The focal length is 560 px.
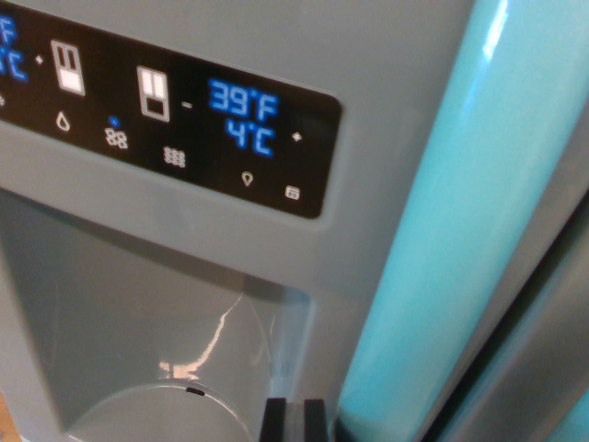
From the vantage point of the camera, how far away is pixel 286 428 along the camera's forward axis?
12.7cm
